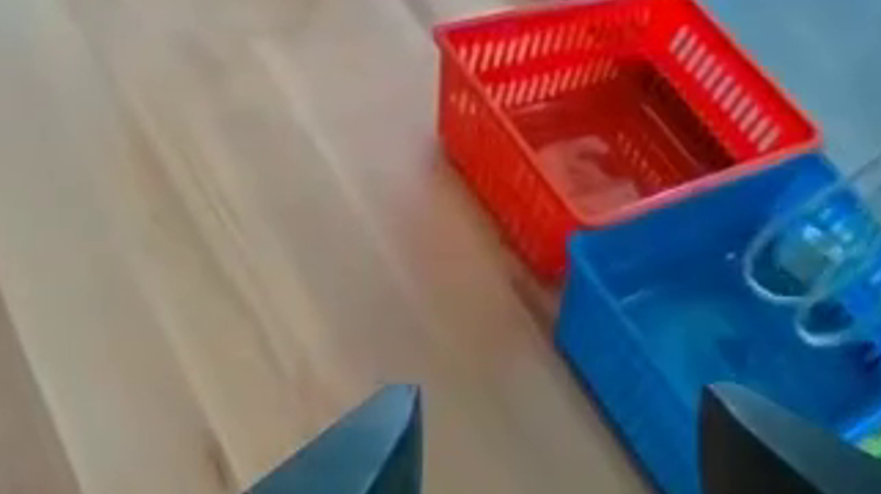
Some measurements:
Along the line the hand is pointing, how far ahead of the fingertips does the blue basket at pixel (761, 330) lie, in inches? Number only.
10.6
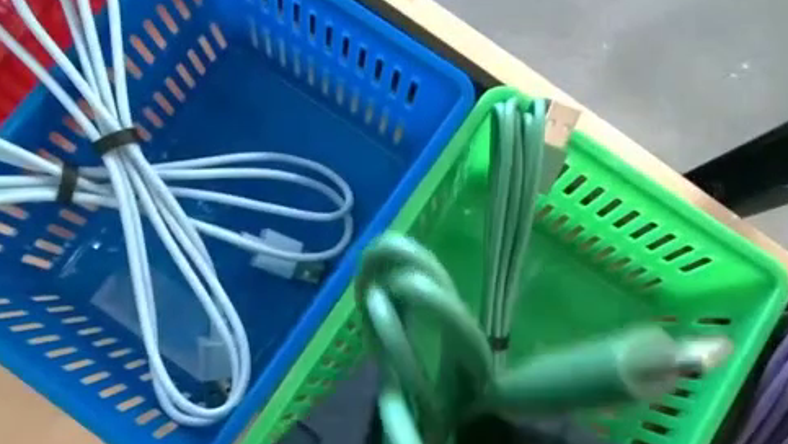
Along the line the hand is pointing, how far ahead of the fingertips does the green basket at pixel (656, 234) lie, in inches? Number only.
3.1
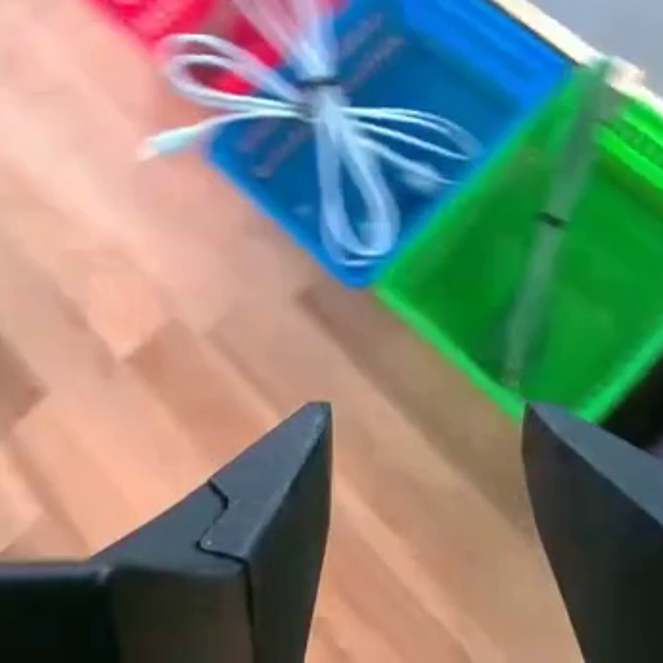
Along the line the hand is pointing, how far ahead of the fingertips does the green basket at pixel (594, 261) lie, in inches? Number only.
8.9
